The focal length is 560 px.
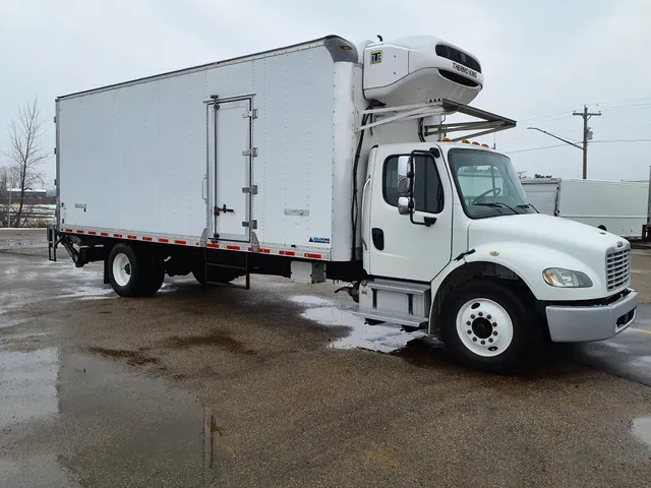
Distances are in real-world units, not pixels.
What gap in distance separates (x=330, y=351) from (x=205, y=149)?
3652mm

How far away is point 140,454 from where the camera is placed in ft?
13.4

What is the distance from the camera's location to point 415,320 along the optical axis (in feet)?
21.5

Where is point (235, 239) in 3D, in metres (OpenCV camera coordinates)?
(-1.30, -0.07, 8.14)

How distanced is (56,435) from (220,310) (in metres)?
5.04

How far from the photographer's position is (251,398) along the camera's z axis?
5.25m

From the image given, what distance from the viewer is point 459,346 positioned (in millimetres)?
6101

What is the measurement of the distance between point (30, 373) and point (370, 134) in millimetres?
4732

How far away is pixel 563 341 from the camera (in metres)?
5.62

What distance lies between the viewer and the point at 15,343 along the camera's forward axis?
7.20 metres

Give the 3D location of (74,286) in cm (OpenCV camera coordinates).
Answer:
(-527, 89, 1189)

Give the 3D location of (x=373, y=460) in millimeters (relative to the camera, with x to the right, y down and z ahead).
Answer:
(341, 1525, 3988)

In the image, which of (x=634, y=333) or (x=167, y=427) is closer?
(x=167, y=427)

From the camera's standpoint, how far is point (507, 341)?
5812 mm

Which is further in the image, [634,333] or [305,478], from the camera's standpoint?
[634,333]

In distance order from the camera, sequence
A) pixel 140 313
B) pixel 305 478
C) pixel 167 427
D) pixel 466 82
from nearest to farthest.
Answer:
1. pixel 305 478
2. pixel 167 427
3. pixel 466 82
4. pixel 140 313

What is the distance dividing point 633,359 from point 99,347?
641 cm

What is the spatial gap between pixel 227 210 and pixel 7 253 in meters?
13.5

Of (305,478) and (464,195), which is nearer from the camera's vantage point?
(305,478)

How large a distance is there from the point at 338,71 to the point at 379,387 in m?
3.74

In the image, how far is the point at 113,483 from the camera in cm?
367

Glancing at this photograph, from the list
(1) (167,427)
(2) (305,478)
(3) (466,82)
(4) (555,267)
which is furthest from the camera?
(3) (466,82)

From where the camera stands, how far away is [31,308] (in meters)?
9.39
